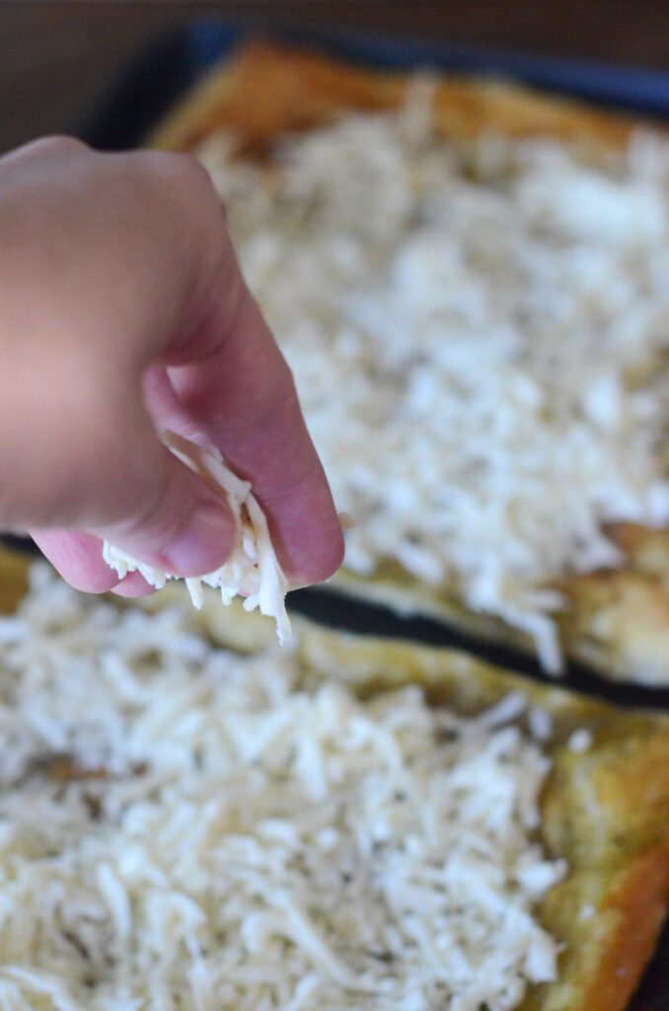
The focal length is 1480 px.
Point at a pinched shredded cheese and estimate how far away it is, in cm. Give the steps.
Location: (246, 552)
Edge pixels: (167, 436), (286, 641)
Size in the image = √((286 − 167)² + (641 − 436)²) = 237 px
Real size ≈ 4.5 cm
Depth = focal length × real size / size in the image = 1480 × 4.5 / 237 = 28.1 cm
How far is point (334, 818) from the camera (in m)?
0.36
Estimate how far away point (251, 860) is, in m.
0.35
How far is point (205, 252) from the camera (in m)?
0.24
